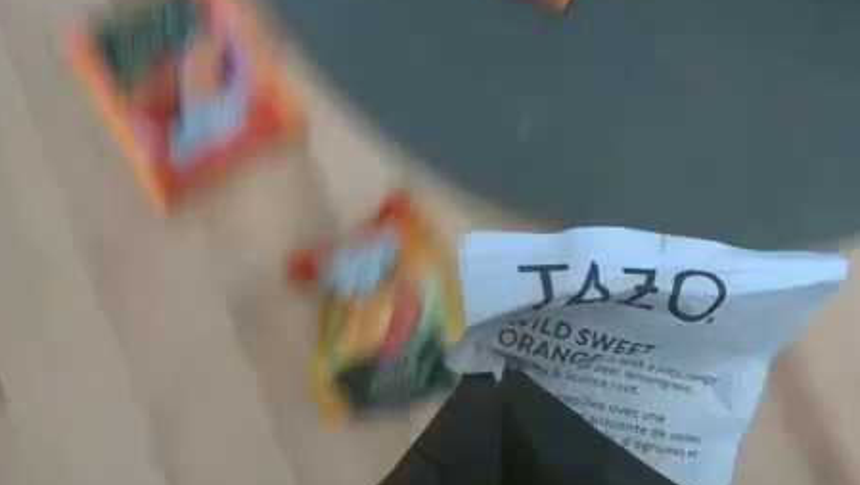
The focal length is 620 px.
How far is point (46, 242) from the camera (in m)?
0.23
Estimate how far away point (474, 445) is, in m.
0.07
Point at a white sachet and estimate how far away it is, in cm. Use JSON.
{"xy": [642, 334], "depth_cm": 10.0}
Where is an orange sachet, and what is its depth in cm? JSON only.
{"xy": [374, 328], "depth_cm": 21.2}
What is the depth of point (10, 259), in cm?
23.4
